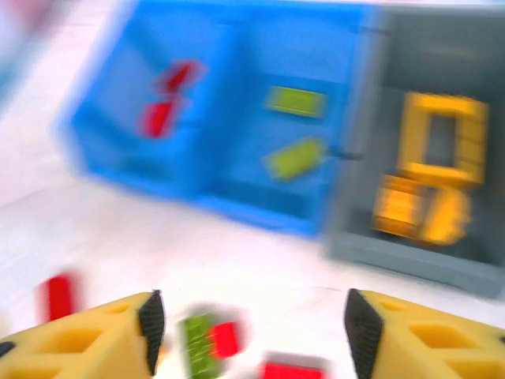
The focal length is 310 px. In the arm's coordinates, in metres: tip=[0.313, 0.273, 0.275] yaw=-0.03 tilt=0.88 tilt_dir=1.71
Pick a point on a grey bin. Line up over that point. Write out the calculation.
Grey bin: at (410, 253)
Spot straight below the gripper: (301, 318)
Error right in the picture: about 0.102 m
Error up in the picture: about 0.052 m
Picture right, in the arm's axes = (cos(yaw), sin(yaw)) = (cos(-0.03), sin(-0.03)) = (1.000, -0.030)
Picture up, in the arm's axes = (-sin(yaw), cos(yaw)) = (0.030, 1.000)
Move = error right * picture right + error up * picture up = 0.102 * (1.000, -0.030) + 0.052 * (0.030, 1.000) = (0.104, 0.049) m
Goal = tip + move = (0.313, 0.273) + (0.104, 0.049) = (0.417, 0.322) m
Length of the move = sqrt(0.104^2 + 0.049^2) = 0.115 m
Lined up before moving (within 0.02 m)? 0.115 >= 0.02, so no
